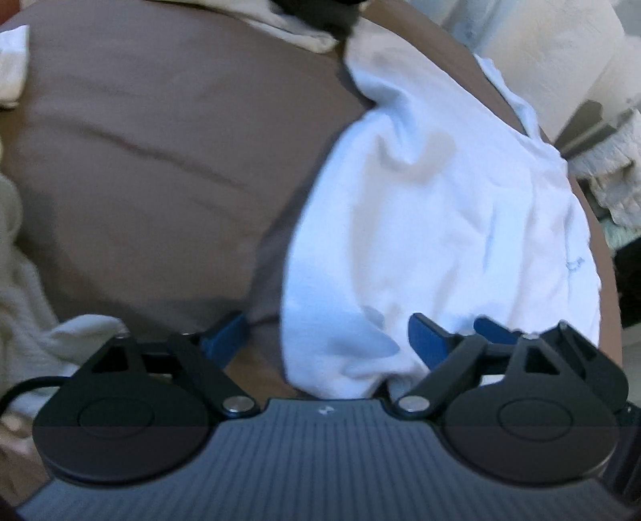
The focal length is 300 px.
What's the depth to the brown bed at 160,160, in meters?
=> 0.128 m
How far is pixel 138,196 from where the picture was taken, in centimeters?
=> 11.9 cm
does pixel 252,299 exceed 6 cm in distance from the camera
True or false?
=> true
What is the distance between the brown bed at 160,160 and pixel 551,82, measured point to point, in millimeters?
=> 1017 mm
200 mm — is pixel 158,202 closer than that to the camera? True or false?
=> true
